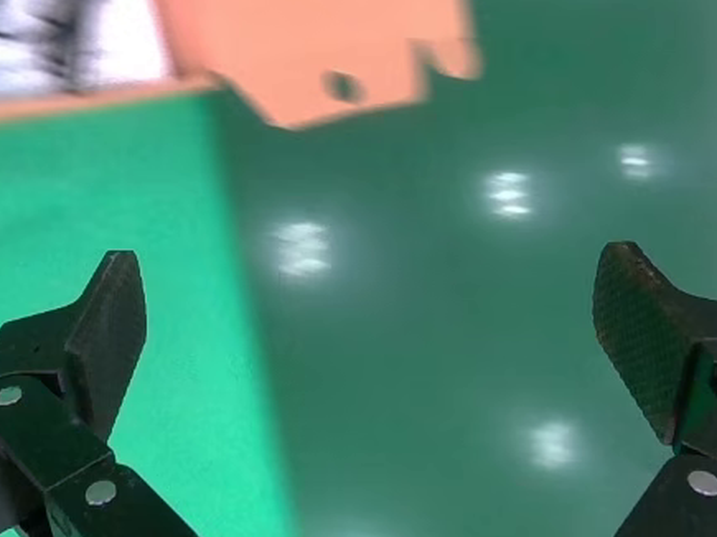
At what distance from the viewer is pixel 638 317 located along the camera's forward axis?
0.442 feet

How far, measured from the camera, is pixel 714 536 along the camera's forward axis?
77 mm

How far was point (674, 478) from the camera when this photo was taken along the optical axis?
8.4 centimetres

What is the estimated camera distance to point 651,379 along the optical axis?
131mm

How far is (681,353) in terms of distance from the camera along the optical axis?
0.387 ft

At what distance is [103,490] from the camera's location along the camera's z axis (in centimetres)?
8.2
